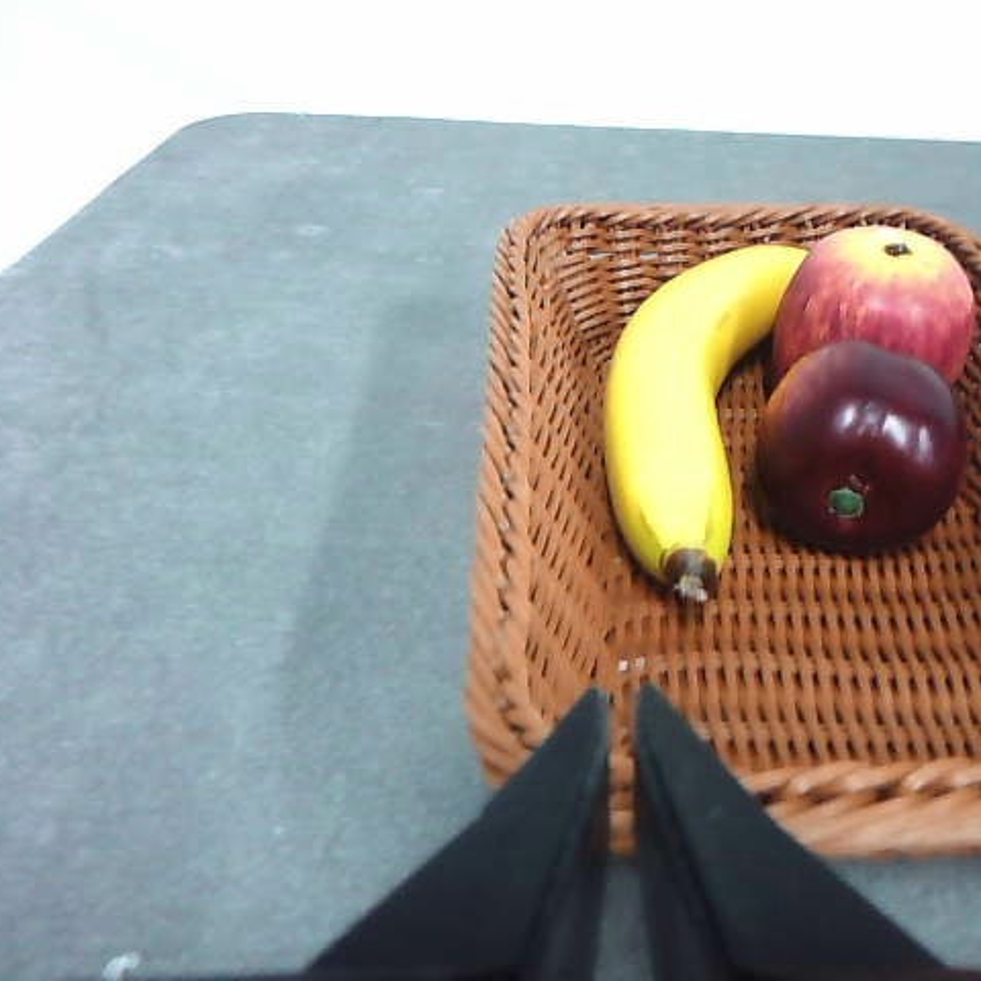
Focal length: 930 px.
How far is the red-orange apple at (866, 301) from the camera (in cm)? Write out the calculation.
Actual size ≈ 6.5 cm
Endpoints: (784, 296), (973, 308)
Size in the image = √((973 - 784)² + (308 - 296)²) = 189 px
Depth = focal length · actual size / size in the image = 930 · 6.5 / 189 = 32.0 cm
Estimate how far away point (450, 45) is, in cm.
63.9
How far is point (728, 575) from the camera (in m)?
0.288
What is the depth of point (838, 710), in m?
0.250
